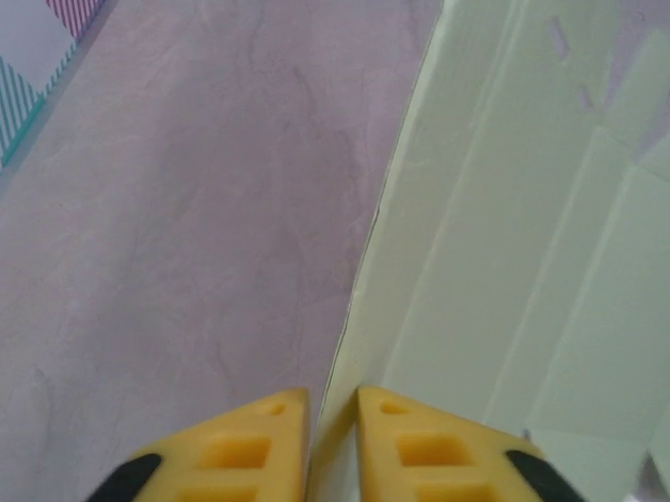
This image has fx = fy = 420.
How much depth separates the point at x=300, y=372 from the point at x=334, y=77? Roughly is fine.

~0.11 metres

what depth is the point at x=273, y=106 at
Roughly is fine.

~0.40 metres

Which is closer: the point at x=603, y=392, the point at x=11, y=220?

the point at x=603, y=392

